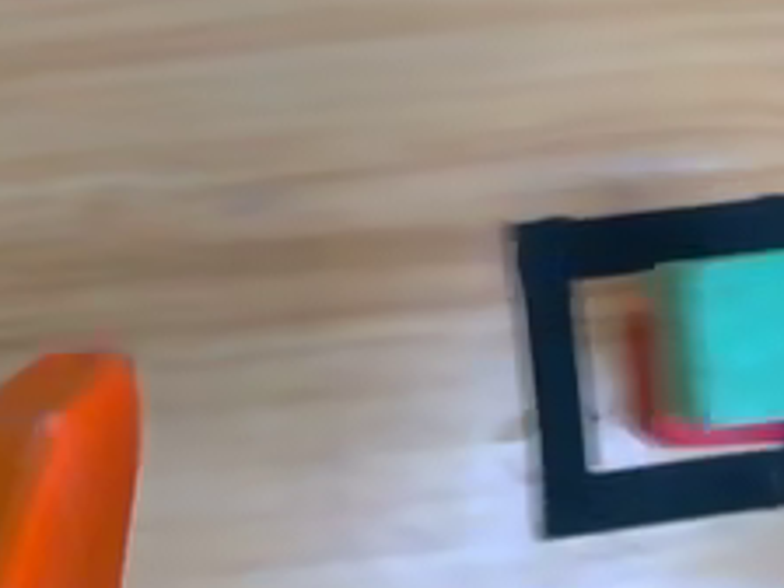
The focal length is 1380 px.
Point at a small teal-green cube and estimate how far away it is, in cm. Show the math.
Position in the image: (761, 330)
Endpoints: (752, 252), (764, 423)
Apparent size = sqrt((764 - 752)**2 + (423 - 252)**2) = 171 px
Actual size ~ 4.6 cm
Distance from the camera = focal length * actual size / apparent size = 1380 * 4.6 / 171 = 37.1 cm
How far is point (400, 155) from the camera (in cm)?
44.1
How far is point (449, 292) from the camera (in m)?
0.443
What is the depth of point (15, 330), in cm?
43.6
